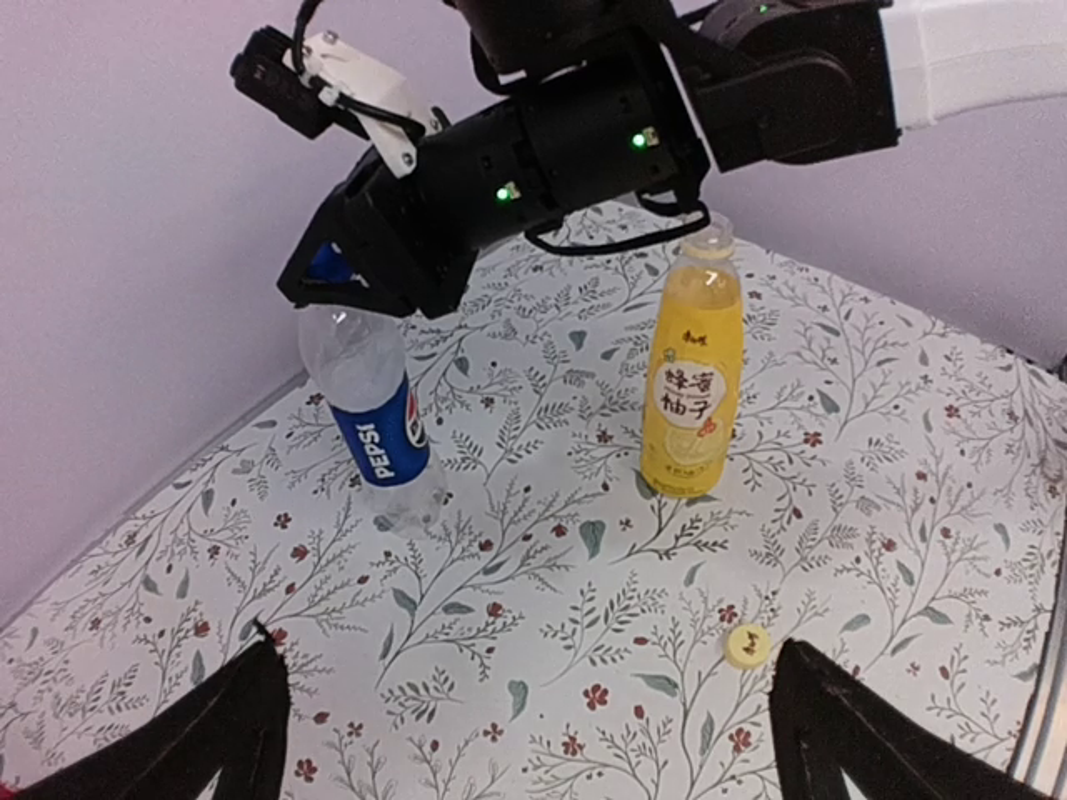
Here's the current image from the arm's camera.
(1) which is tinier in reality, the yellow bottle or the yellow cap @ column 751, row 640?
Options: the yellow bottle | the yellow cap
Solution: the yellow cap
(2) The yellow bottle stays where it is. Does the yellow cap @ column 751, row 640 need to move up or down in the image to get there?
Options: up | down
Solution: up
